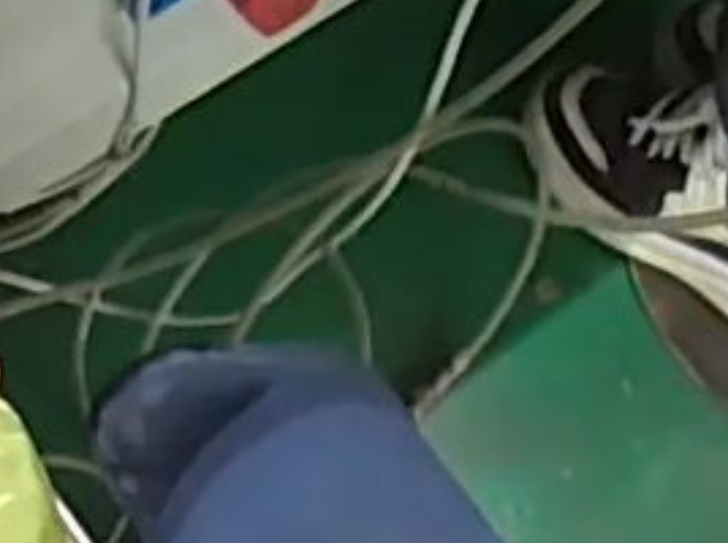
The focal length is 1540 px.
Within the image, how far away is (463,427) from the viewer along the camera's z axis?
1.106 metres

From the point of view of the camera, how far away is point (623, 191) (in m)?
1.168

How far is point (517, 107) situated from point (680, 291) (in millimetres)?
187

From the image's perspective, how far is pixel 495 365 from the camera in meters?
1.127

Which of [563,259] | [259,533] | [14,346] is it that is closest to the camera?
[259,533]

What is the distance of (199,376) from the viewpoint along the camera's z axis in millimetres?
651

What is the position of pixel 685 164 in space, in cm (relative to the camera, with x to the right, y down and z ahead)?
(23.0, -7.7, 113.9)

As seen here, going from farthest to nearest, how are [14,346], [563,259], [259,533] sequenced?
[563,259] > [14,346] > [259,533]

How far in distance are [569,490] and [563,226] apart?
0.643ft

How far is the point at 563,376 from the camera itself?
1.135 m

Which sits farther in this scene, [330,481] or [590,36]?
[590,36]

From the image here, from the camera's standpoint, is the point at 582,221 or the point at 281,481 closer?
the point at 281,481

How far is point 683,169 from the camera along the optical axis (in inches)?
44.93

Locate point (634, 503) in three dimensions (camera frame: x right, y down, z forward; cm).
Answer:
(19.1, 16.5, 111.7)

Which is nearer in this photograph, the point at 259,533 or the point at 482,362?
the point at 259,533

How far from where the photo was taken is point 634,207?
1.163 meters

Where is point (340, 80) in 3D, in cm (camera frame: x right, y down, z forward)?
(-1.7, -14.2, 114.8)

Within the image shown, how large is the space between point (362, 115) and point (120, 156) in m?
0.292

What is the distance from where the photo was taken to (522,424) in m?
1.117

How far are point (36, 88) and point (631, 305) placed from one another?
515mm

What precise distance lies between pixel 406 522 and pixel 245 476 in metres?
0.055

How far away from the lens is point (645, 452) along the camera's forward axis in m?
1.130

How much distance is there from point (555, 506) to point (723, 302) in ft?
0.671
